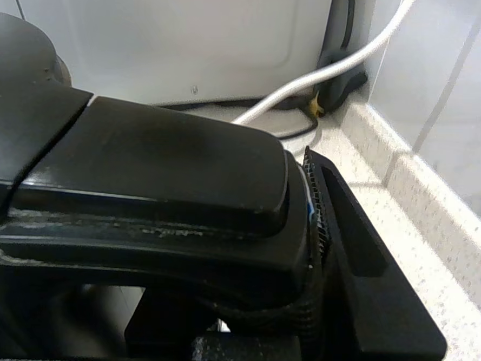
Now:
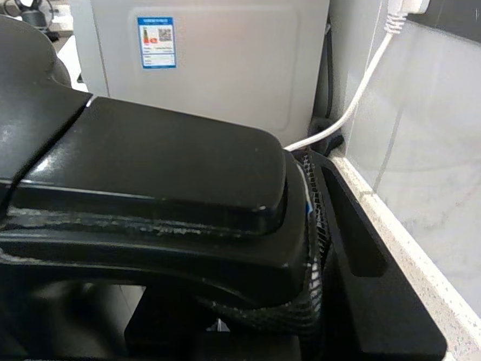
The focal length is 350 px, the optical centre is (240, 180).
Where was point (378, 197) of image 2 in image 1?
[421, 159]
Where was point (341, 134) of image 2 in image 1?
[364, 71]
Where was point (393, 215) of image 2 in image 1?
[446, 188]
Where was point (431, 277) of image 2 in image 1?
out of view
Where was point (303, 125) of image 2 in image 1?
[310, 59]
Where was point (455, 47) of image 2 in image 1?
out of view
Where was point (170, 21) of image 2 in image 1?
out of view
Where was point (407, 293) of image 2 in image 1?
on the gripper
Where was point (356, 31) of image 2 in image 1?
out of view
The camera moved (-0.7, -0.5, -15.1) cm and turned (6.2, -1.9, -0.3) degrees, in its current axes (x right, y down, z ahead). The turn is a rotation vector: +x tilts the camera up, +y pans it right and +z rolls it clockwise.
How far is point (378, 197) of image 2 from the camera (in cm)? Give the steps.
In image 1: (421, 159)
Lens distortion: small
With the camera's turn undone = (421, 159) rotated by (-6.2, 1.9, 0.3) degrees = (436, 198)
Shift in x = 436 − 378 = 58 px
Pixels from centre = 436 − 240 = 196 px
Depth = (focal length × move right − pixels from centre × move ahead) / shift = (350 × (-0.7) − 196 × (-15.1)) / 58 = (-245 − (-2959.6)) / 58 = 2714.6 / 58 = 46.8 cm
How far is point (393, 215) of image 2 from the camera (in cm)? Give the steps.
In image 1: (446, 188)
Lens distortion: small
With the camera's turn undone = (446, 188) rotated by (-6.2, 1.9, 0.3) degrees = (464, 228)
Shift in x = 464 − 393 = 71 px
Pixels from centre = 464 − 240 = 224 px
Depth = (focal length × move right − pixels from centre × move ahead) / shift = (350 × (-0.7) − 224 × (-15.1)) / 71 = (-245 − (-3382.4)) / 71 = 3137.4 / 71 = 44.2 cm
